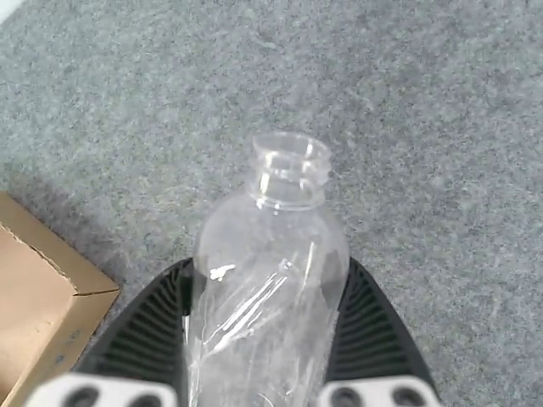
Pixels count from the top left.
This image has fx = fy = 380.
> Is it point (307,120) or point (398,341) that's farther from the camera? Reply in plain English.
Point (307,120), I'd say.
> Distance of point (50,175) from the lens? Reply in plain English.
Its depth is about 13.9 in.
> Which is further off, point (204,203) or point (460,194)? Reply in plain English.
point (204,203)
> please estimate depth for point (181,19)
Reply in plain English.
Roughly 13.2 in from the viewpoint.
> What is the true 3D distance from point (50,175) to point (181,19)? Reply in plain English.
I'd say 7.2 in.
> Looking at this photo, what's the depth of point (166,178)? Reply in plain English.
Somewhere near 12.7 in.
